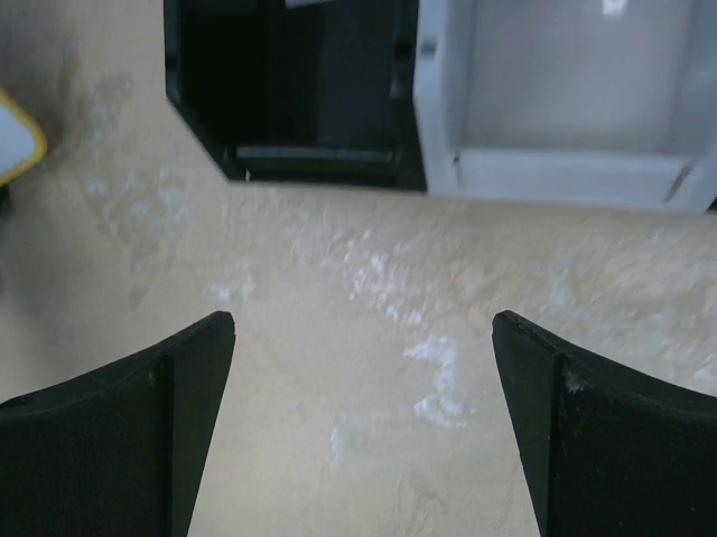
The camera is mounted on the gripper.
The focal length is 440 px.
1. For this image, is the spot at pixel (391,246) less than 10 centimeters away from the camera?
No
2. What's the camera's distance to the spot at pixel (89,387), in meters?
Roughly 0.084 meters
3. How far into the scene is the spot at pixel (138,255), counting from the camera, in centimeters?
Roughly 33.1 centimeters
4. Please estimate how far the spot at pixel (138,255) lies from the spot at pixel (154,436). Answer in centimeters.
Roughly 27.2 centimeters
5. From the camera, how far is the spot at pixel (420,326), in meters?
Roughly 0.267 meters
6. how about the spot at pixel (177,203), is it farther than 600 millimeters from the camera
No
